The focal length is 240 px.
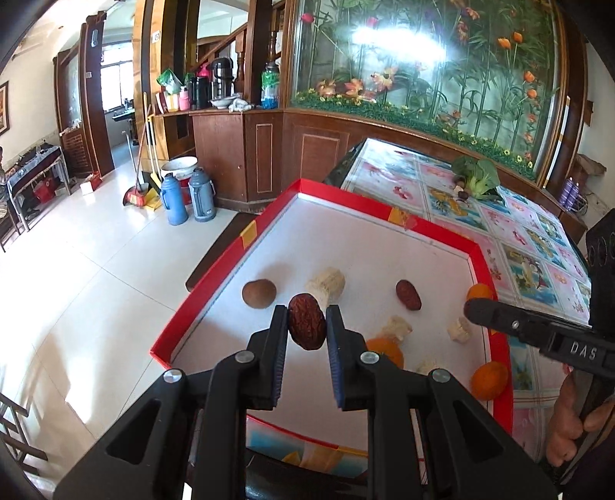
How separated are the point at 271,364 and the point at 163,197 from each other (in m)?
1.607

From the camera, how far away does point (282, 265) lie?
0.214 metres

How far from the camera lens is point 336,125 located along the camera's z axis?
3.979 feet

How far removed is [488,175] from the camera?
1.323ft

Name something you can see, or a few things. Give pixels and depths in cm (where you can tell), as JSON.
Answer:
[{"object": "brown round fruit", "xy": [258, 293], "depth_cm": 16.5}, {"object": "red-rimmed white tray", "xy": [365, 237], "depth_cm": 26.3}, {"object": "tiled floor", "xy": [96, 269]}, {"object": "wrinkled red date", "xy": [306, 326], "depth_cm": 11.1}]

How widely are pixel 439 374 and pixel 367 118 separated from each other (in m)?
1.400

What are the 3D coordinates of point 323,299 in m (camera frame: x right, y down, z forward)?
(0.014, 0.034, 0.170)

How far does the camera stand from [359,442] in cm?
11.1

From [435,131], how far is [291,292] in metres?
1.402

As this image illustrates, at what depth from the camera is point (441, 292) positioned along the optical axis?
0.709ft

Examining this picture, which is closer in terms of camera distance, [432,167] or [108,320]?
[432,167]

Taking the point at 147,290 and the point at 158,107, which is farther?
the point at 158,107

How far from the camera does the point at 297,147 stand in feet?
4.513

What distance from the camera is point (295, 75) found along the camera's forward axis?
1126 mm

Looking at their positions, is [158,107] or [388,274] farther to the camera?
[158,107]

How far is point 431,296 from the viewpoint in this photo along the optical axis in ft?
0.687

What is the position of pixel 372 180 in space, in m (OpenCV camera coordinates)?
(0.122, -0.131, 0.401)

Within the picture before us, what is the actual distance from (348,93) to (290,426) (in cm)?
144.7
